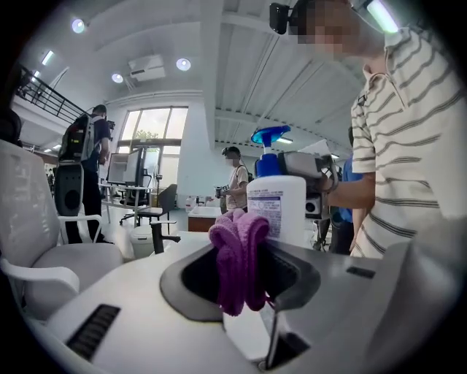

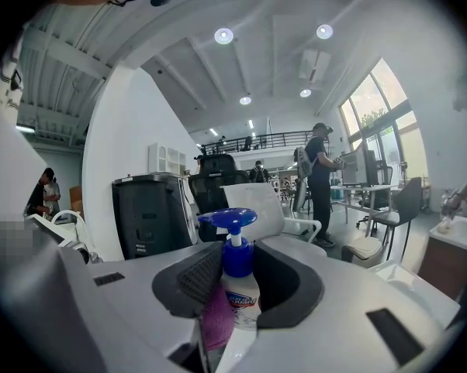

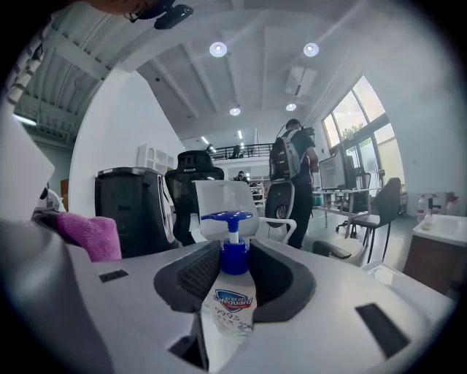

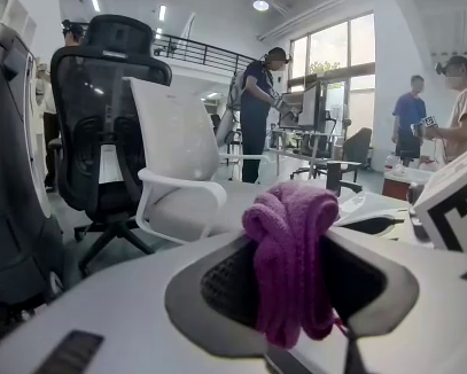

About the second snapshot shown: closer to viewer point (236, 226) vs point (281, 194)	point (236, 226)
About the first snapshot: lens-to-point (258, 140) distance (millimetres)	125
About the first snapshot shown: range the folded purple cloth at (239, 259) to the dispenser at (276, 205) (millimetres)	55
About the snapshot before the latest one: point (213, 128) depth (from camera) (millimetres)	5608
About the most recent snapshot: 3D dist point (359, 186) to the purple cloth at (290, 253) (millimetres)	441
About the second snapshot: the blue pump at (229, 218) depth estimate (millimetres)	85
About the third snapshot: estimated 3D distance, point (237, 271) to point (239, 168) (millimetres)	5515
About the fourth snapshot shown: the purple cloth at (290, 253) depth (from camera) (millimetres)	79
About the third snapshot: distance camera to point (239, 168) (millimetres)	5516
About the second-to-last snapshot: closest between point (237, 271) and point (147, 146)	point (237, 271)
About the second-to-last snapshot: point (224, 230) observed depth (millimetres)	699
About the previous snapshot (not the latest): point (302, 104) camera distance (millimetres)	3996
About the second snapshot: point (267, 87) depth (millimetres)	4234
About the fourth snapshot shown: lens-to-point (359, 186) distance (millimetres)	392
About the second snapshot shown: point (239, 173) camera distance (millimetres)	925
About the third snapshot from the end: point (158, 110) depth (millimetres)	2189
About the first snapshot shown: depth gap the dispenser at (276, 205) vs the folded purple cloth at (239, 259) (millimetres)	22
